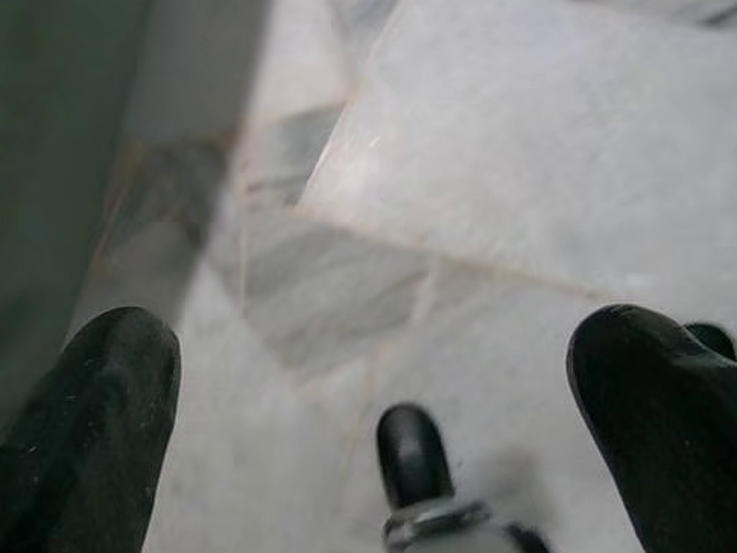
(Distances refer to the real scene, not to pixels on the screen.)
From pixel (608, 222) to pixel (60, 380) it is 646 mm.
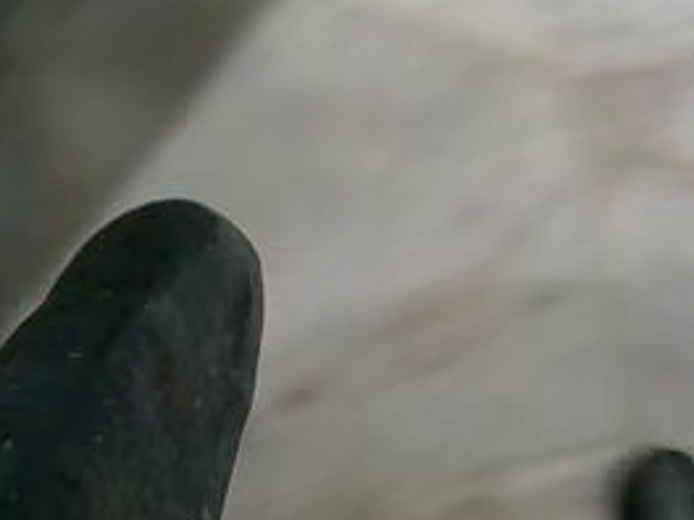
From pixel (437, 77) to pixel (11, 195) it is 386 mm.
